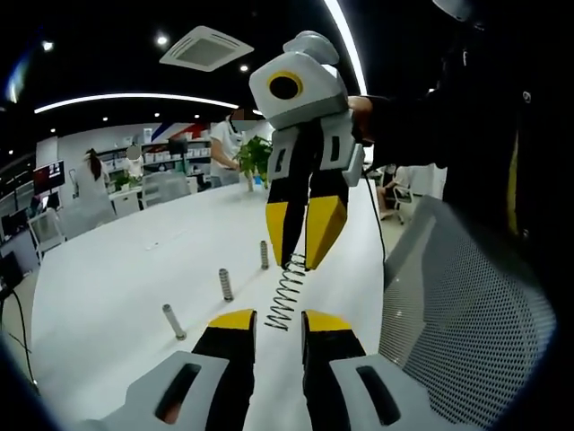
Q: which of the point at (x=251, y=249) and the point at (x=260, y=214) does the camera see from farther away
1) the point at (x=260, y=214) 2) the point at (x=251, y=249)
A: 1
Q: Please estimate how far the point at (x=135, y=233) lies from the point at (x=320, y=169).
1) 1.144 m 2) 0.735 m 3) 0.473 m 4) 1.780 m
A: 2
Q: How much further away from here is the point at (x=182, y=160) than the point at (x=135, y=233)?
1) 6.027 m 2) 3.239 m
A: 2
